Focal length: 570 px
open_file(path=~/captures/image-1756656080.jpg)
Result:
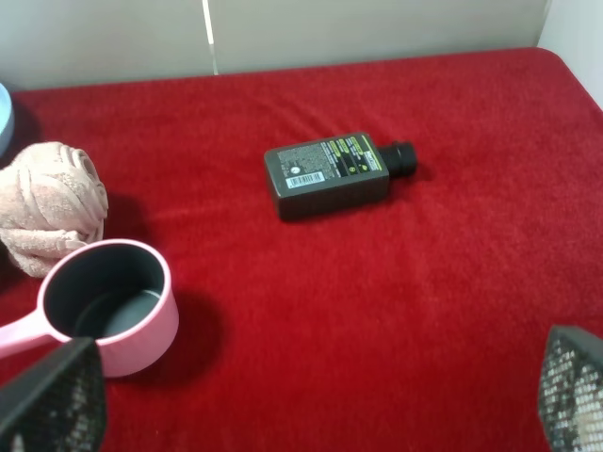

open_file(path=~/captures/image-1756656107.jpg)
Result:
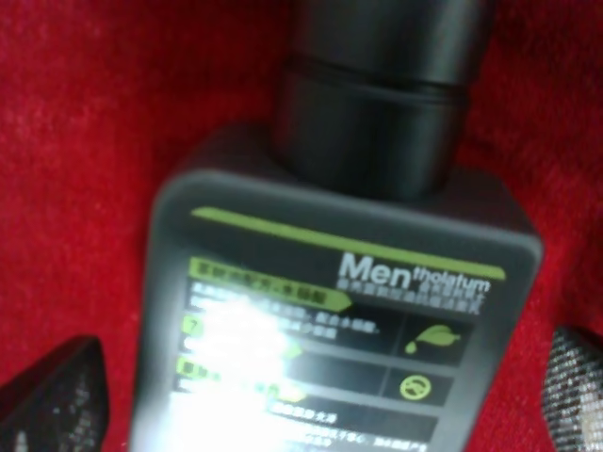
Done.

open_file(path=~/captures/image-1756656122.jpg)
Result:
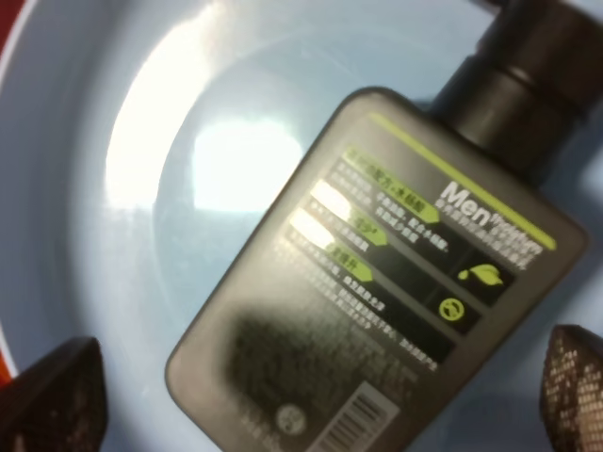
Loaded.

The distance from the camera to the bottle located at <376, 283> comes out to 12.9 cm.
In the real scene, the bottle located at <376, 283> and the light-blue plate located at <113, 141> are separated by 10.6 cm, point to point.
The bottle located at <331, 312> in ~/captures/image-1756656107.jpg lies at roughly 9.5 cm from the camera.
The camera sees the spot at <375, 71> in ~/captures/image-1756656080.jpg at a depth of 66.6 cm.
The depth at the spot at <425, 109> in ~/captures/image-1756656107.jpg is 8.6 cm.
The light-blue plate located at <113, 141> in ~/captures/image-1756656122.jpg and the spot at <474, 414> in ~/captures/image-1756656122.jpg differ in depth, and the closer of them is the spot at <474, 414> in ~/captures/image-1756656122.jpg.
